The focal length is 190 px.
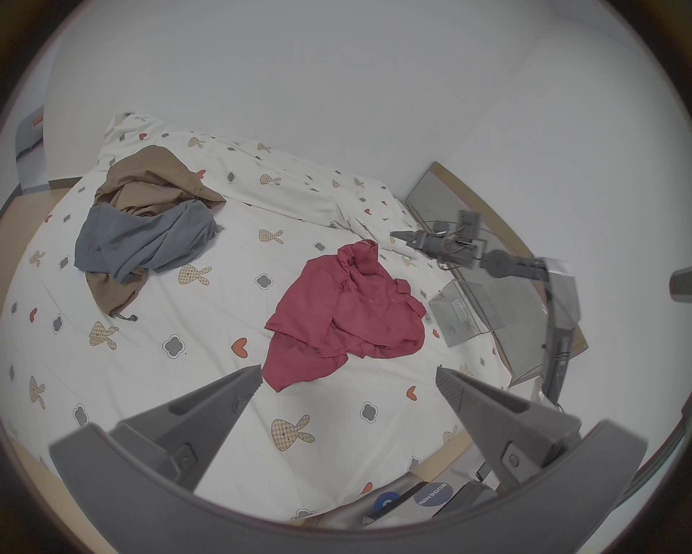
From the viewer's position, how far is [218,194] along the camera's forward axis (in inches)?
21.36

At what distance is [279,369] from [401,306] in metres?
0.42

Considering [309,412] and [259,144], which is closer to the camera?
[309,412]

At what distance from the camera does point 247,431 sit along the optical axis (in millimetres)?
252

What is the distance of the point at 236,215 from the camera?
0.56 m

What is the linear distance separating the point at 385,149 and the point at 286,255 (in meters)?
1.03

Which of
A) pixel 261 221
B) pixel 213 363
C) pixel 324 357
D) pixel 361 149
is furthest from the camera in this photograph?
pixel 361 149

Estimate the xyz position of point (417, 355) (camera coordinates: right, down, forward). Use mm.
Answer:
(224, 241, 538)

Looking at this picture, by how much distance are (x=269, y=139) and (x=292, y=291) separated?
3.058ft

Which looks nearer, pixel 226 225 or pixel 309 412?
pixel 309 412

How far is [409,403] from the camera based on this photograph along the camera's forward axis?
424mm

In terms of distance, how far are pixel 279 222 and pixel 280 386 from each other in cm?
52.3

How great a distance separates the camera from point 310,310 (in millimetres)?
440

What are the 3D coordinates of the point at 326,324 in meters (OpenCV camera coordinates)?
(-0.046, 0.111, 0.437)

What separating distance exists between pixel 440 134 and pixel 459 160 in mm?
254

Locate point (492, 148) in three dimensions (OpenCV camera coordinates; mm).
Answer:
(1017, -897, 914)

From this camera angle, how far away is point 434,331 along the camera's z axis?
643 mm

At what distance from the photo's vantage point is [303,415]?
315 millimetres

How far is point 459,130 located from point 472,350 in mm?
1471

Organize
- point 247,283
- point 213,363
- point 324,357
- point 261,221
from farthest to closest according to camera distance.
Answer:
point 261,221 > point 247,283 > point 324,357 > point 213,363

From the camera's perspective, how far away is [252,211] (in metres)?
0.60

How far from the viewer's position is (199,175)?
1.863ft
